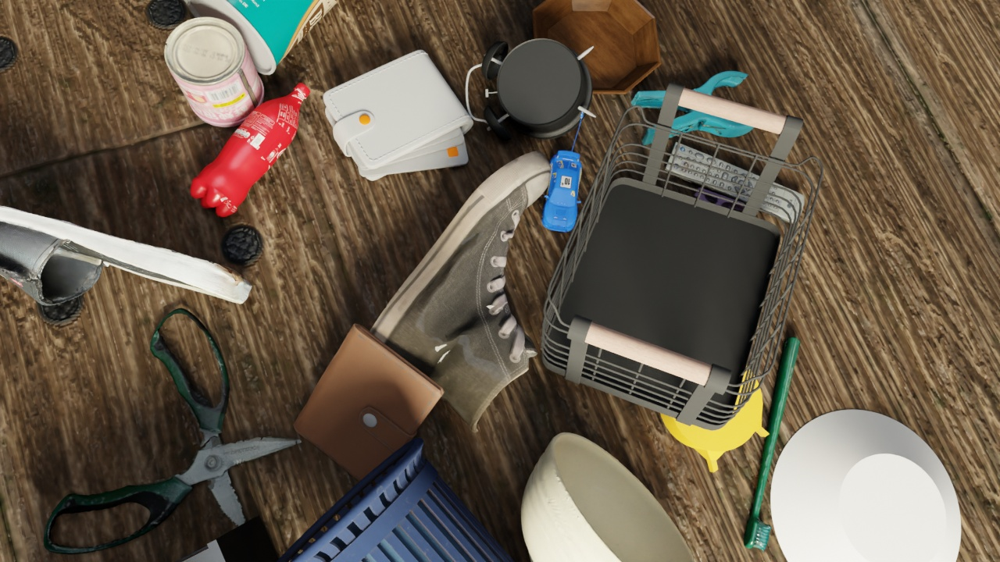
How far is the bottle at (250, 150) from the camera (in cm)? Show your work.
Opposite edges: (307, 86), (204, 208)
Actual span parallel to the image plane ≈ 14.1 cm
Span in the image = sqrt((307 - 204)^2 + (208 - 86)^2) = 160 px
Focal length ≈ 720 px
Distance from the camera = focal length * actual span / span in the image = 720 * 14.1 / 160 = 63.5 cm
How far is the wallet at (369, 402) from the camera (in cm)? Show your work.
Opposite edges: (402, 357), (326, 454)
Actual span parallel to the image plane ≈ 9.6 cm
Span in the image = sqrt((402 - 326)^2 + (454 - 357)^2) = 123 px
Distance from the camera = focal length * actual span / span in the image = 720 * 9.6 / 123 = 56.2 cm
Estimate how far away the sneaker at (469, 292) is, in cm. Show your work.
Opposite edges: (547, 159), (397, 353)
Actual span parallel to the image plane ≈ 20.5 cm
Span in the image = sqrt((547 - 397)^2 + (353 - 159)^2) = 245 px
Distance from the camera = focal length * actual span / span in the image = 720 * 20.5 / 245 = 60.2 cm
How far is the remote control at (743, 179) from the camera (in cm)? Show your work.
Opposite edges: (670, 156), (801, 210)
Actual span parallel to the image plane ≈ 13.7 cm
Span in the image = sqrt((801 - 670)^2 + (210 - 156)^2) = 142 px
Distance from the camera = focal length * actual span / span in the image = 720 * 13.7 / 142 = 69.5 cm
